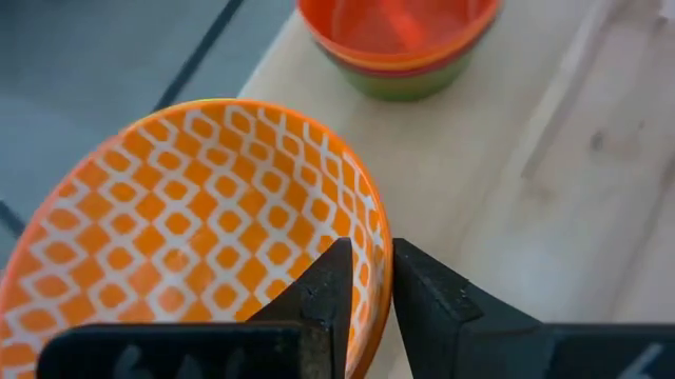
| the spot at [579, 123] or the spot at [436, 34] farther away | the spot at [579, 123] |
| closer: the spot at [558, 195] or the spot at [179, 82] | the spot at [558, 195] |
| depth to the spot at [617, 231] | 0.322 metres |
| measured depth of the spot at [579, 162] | 0.342 metres |
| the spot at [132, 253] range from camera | 0.140 metres |
